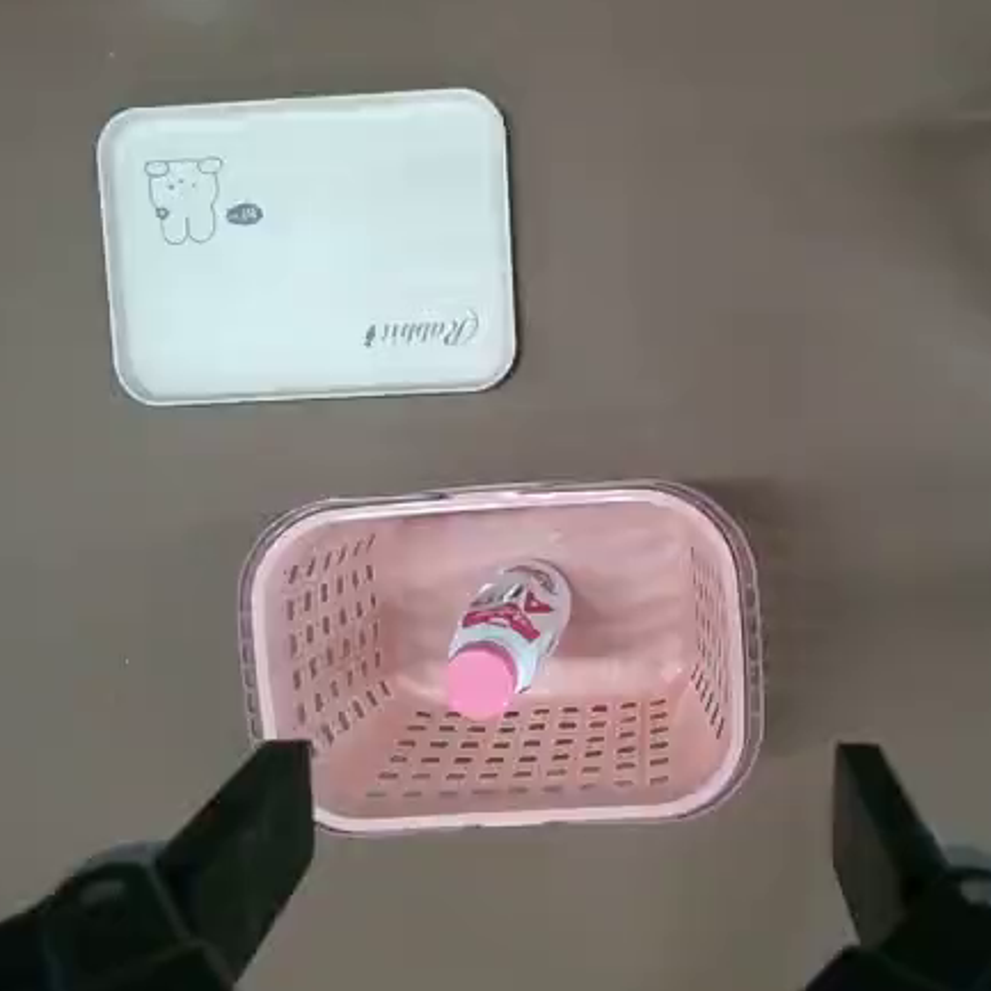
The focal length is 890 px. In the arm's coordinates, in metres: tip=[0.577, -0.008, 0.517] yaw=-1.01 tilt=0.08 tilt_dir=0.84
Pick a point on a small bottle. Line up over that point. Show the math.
Small bottle: at (509, 632)
Going straight down, the gripper lands at: (643, 503)
Error right in the image ~ -0.073 m
Error up in the image ~ -0.059 m
Image right, in the arm's axes = (cos(yaw), sin(yaw)) = (cos(-1.01), sin(-1.01)) = (0.532, -0.847)
Image up, in the arm's axes = (-sin(yaw), cos(yaw)) = (0.847, 0.532)
Move = error right * image right + error up * image up = -0.073 * (0.532, -0.847) + (-0.059) * (0.847, 0.532) = (-0.089, 0.030) m
New position = tip + move = (0.577, -0.008) + (-0.089, 0.030) = (0.488, 0.022) m
Distance to move = sqrt((-0.089)**2 + 0.030**2) = 0.094 m
Lined up before the move (within 0.02 m)? 0.094 >= 0.02, so no
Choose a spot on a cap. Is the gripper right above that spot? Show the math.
Cap: at (481, 671)
Going straight down, the gripper lands at: (643, 503)
Error right in the image ~ -0.083 m
Error up in the image ~ -0.073 m
Image right, in the arm's axes = (cos(yaw), sin(yaw)) = (cos(-1.01), sin(-1.01)) = (0.532, -0.847)
Image up, in the arm's axes = (-sin(yaw), cos(yaw)) = (0.847, 0.532)
Move = error right * image right + error up * image up = -0.083 * (0.532, -0.847) + (-0.073) * (0.847, 0.532) = (-0.106, 0.031) m
New position = tip + move = (0.577, -0.008) + (-0.106, 0.031) = (0.471, 0.023) m
Distance to move = sqrt((-0.106)**2 + 0.031**2) = 0.110 m
Lined up (within 0.02 m)? 0.110 >= 0.02, so no
